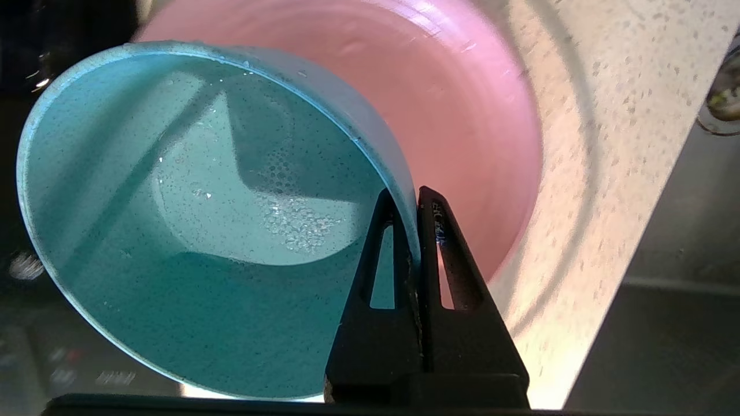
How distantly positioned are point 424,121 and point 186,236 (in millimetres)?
130

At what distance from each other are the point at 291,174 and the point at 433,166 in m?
0.07

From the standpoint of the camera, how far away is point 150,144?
16.4 centimetres

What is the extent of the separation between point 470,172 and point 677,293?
48.7cm

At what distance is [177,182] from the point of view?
0.580 feet

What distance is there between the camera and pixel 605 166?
0.20 m

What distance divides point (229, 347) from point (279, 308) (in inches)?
1.10

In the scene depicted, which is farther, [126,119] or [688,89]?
[688,89]

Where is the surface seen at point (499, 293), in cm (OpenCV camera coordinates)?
(7.8, 4.6, 22.6)

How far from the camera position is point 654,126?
0.20 m

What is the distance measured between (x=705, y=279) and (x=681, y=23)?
0.48 meters

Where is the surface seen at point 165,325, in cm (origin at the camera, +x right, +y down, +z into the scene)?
(-9.2, 4.9, 17.0)

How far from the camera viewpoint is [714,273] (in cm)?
50.8

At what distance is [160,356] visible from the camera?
0.16 metres

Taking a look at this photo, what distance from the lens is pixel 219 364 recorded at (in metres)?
0.17

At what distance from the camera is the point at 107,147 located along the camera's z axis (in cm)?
14.8

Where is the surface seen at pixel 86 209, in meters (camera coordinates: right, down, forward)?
(-0.115, -0.003, 0.153)

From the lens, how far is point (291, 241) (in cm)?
19.0

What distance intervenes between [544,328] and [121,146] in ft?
0.82

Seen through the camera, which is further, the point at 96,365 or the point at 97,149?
the point at 96,365

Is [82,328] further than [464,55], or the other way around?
[82,328]
